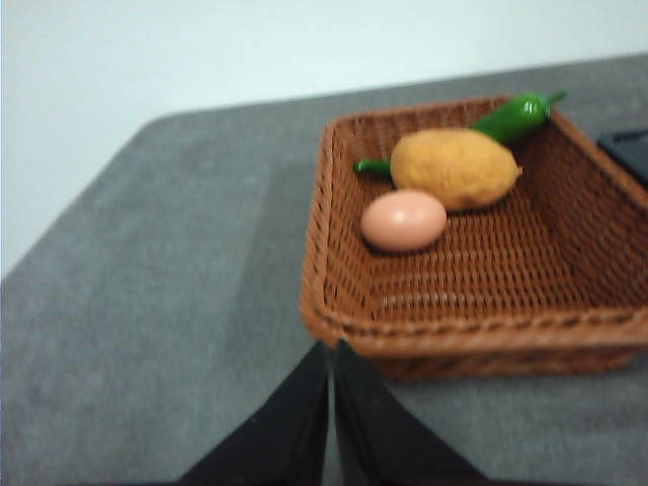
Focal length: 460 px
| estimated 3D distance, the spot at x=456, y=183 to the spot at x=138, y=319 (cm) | 24.4 |
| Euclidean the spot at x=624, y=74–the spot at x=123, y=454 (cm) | 71.2 |
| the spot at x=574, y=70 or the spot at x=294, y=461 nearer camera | spot at x=294, y=461 |
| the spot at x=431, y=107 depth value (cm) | 42.0 |
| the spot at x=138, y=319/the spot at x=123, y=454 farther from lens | spot at x=138, y=319 |
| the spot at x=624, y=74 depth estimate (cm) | 61.9 |
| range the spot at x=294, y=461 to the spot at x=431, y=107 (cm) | 39.1 |
